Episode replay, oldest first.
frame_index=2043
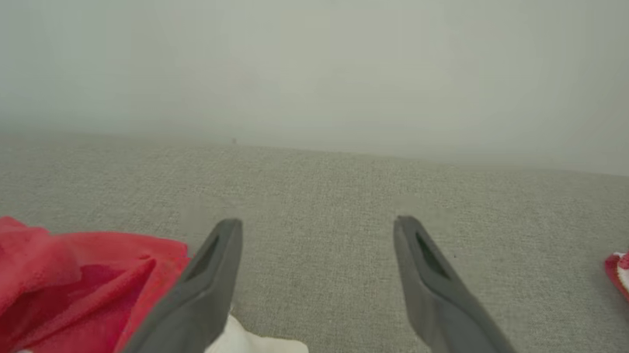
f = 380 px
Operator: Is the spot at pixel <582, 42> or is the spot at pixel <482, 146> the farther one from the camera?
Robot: spot at pixel <482, 146>
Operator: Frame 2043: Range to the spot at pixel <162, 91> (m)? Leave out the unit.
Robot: 0.500
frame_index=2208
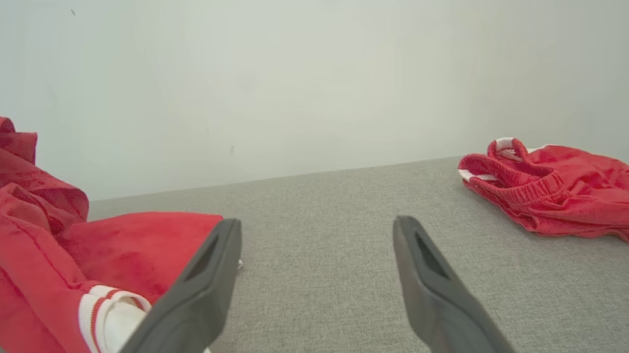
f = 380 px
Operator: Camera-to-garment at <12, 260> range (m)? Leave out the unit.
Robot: 0.213
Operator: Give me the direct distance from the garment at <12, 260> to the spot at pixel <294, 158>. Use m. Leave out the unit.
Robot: 0.491
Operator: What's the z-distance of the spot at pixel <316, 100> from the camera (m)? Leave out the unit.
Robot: 0.641
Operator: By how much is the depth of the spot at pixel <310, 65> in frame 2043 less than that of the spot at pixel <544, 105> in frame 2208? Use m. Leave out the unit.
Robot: 0.182
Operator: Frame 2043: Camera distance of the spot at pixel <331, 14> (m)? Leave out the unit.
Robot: 0.417
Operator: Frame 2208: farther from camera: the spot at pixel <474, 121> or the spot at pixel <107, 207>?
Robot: spot at pixel <474, 121>
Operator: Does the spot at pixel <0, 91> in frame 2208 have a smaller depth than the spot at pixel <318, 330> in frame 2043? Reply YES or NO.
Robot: NO
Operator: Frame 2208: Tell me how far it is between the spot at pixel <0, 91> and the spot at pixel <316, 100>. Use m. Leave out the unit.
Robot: 0.523
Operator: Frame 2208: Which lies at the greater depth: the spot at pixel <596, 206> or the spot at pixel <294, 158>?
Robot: spot at pixel <294, 158>
